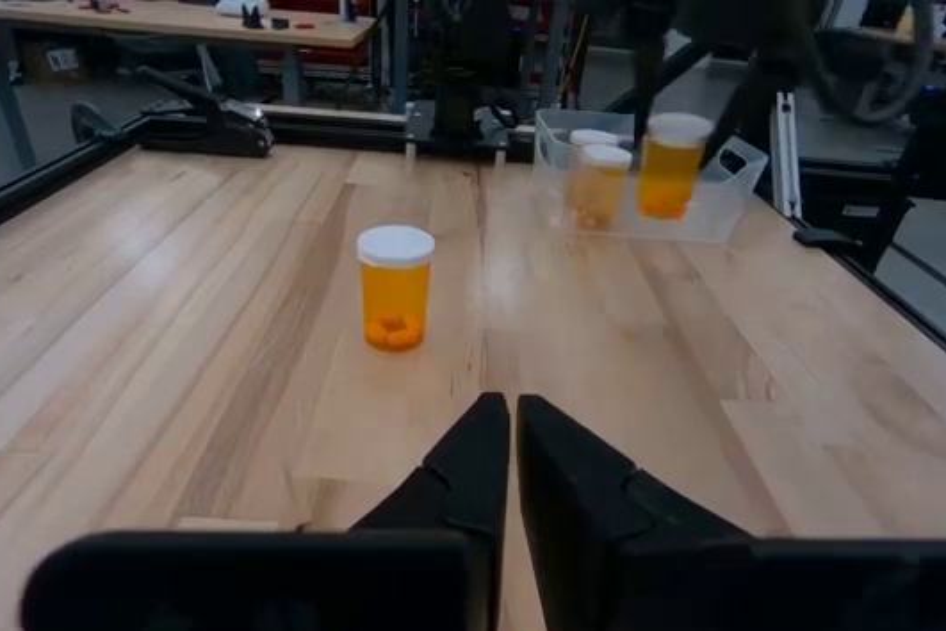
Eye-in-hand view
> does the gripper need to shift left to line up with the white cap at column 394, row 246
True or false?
True.
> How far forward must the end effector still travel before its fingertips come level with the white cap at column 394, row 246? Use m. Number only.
0.239
